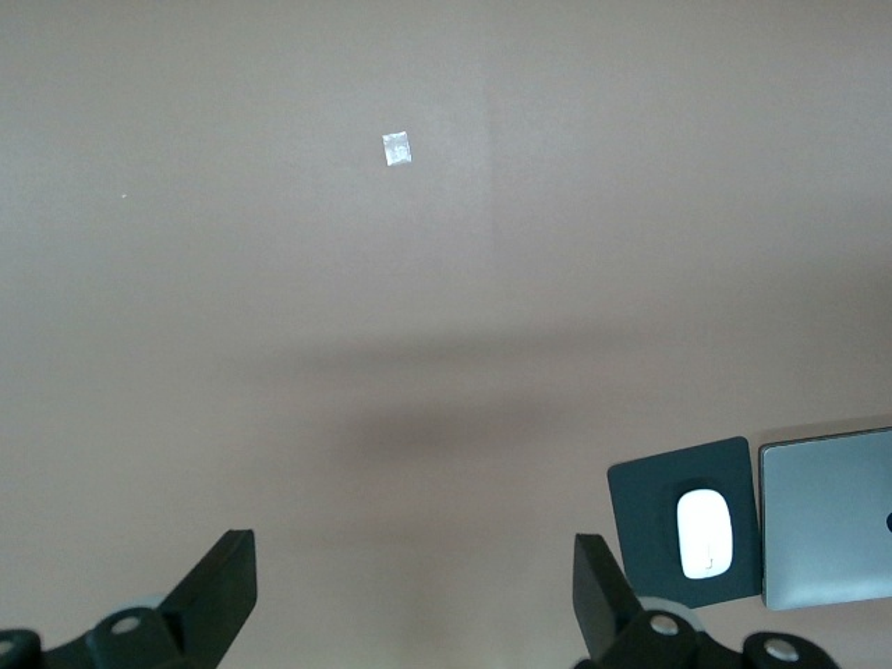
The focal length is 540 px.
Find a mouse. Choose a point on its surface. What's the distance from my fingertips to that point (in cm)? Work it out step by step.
Where the fingertips would meet: pixel (416, 544), depth ≈ 16.4 cm
Mouse: pixel (704, 516), depth ≈ 60.8 cm
Ahead = object depth − fingertip depth = 60.8 − 16.4 = 44.4 cm
Right of the fingertips ≈ 29.8 cm
Down from the fingertips ≈ 13.7 cm
Total distance = √(ahead² + right² + down²) = √(44.4² + 29.8² + 13.7²) = 55.2 cm
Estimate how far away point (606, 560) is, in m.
0.131
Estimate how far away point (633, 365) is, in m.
0.586
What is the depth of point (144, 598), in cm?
63.3
